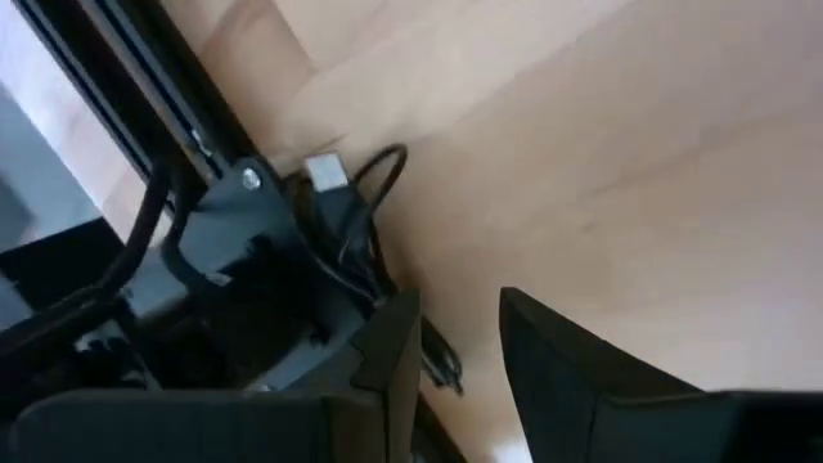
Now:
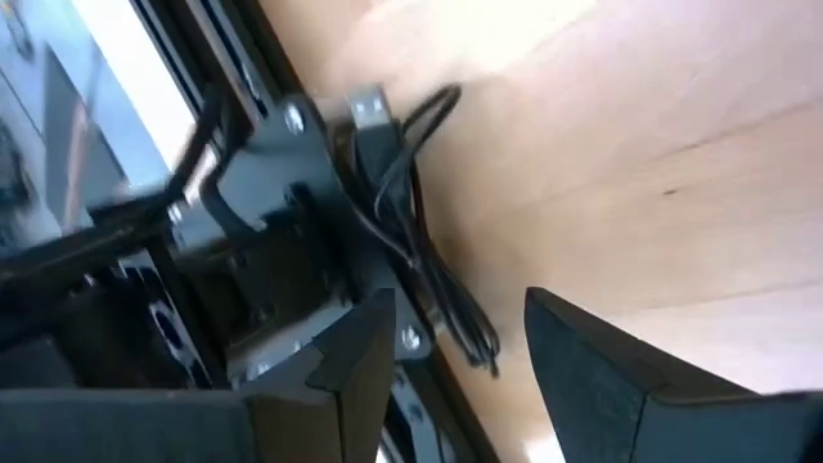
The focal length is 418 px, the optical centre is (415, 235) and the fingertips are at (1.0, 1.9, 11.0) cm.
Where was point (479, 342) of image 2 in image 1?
[442, 366]
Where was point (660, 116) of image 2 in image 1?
[577, 166]
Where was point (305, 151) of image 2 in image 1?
[263, 207]
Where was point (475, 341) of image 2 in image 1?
[438, 366]
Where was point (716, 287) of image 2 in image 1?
[629, 303]
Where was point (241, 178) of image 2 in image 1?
[199, 236]
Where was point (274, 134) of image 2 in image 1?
[231, 193]
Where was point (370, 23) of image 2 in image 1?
[317, 87]
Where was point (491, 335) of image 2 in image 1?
[453, 358]
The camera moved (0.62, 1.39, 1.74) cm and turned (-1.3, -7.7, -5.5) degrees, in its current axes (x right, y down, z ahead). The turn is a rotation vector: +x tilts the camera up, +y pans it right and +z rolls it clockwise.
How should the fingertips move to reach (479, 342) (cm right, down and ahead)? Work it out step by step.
In image 1: (442, 366)
Lens distortion: small
Corrected for the turn = (442, 366) rotated by (1.3, 7.7, 5.5) degrees = (486, 362)
Shift in y = 362 - 342 = 20 px
Pixels from centre = 362 - 235 = 127 px
Depth = (focal length * move down - pixels from centre * move ahead) / shift = (418 * 1.39 - 127 * 1.74) / 20 = (581.02 - 220.98) / 20 = 360.04 / 20 = 18.0 cm
Right of the camera = (x - centre x) * depth / focal length = (479 - 415) * 18.0 / 418 = 2.8 cm
Down from the camera = (y - centre y) * depth / focal length = (342 - 235) * 18.0 / 418 = 4.6 cm
From the fingertips = (right, down, depth) - fingertips = (2.8, 4.6, 18.0) - (1.0, 1.9, 11.0) = (1.8, 2.7, 7.0) cm
Between the fingers? no
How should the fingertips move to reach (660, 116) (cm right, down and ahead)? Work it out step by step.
In image 1: (577, 166)
Lens distortion: small
Corrected for the turn = (577, 166) rotated by (1.3, 7.7, 5.5) degrees = (653, 171)
Shift in y = 171 - 116 = 55 px
Pixels from centre = 171 - 235 = -64 px
Depth = (focal length * move down - pixels from centre * move ahead) / shift = (418 * 1.39 - (-64) * 1.74) / 55 = (581.02 - (-111.36)) / 55 = 692.38 / 55 = 12.6 cm
Right of the camera = (x - centre x) * depth / focal length = (660 - 415) * 12.6 / 418 = 7.4 cm
Down from the camera = (y - centre y) * depth / focal length = (116 - 235) * 12.6 / 418 = -3.6 cm
From the fingertips = (right, down, depth) - fingertips = (7.4, -3.6, 12.6) - (1.0, 1.9, 11.0) = (6.4, -5.5, 1.6) cm
Between the fingers? no
